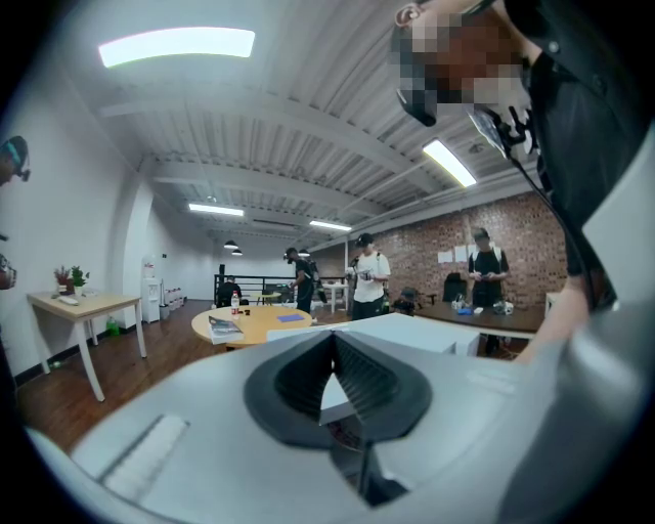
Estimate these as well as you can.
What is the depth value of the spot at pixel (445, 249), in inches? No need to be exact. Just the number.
105
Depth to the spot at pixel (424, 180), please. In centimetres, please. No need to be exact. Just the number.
229
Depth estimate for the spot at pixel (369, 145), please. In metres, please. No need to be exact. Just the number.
1.70
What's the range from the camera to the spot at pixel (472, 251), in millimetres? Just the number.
2199
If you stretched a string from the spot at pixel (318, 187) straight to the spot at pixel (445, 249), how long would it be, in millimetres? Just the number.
2874
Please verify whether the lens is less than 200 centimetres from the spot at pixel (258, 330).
Yes
